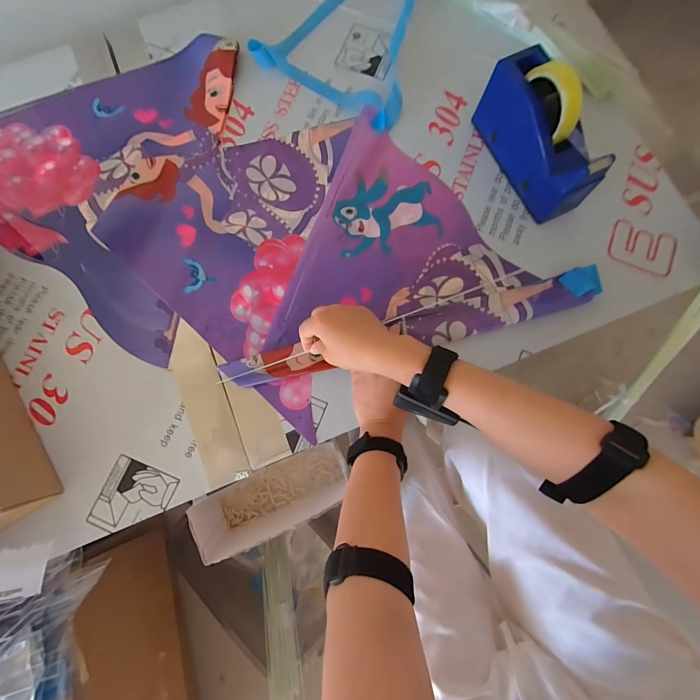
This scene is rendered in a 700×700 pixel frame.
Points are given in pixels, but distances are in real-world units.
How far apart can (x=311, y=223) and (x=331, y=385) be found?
246 mm

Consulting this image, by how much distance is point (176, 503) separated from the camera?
42.8cm

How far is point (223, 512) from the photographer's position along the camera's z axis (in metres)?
0.520

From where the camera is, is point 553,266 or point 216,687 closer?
point 553,266

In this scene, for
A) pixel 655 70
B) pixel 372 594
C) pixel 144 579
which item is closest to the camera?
pixel 372 594

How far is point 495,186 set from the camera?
0.506 metres

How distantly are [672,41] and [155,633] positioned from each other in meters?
2.450

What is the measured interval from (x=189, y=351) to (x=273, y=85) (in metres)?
0.459

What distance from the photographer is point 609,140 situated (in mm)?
525

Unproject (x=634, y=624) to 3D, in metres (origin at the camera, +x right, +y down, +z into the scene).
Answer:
(0.279, 0.270, 0.321)

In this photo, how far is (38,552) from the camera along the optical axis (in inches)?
15.31

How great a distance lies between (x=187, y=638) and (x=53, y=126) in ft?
3.647

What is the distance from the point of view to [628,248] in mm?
488

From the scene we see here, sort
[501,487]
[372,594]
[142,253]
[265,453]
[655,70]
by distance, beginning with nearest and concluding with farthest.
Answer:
[372,594]
[501,487]
[265,453]
[142,253]
[655,70]

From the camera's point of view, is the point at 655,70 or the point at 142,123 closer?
the point at 142,123

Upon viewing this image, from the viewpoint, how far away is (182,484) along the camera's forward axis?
0.433 metres

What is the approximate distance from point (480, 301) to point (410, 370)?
0.707 feet

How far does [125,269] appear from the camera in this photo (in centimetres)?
48.1

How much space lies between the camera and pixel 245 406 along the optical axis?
44.9cm

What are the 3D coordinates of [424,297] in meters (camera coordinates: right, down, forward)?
(0.107, -0.075, 0.469)

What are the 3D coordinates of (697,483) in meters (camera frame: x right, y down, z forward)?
(0.229, 0.088, 0.215)

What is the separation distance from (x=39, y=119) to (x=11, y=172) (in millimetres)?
98

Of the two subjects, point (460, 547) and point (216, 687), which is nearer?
point (460, 547)
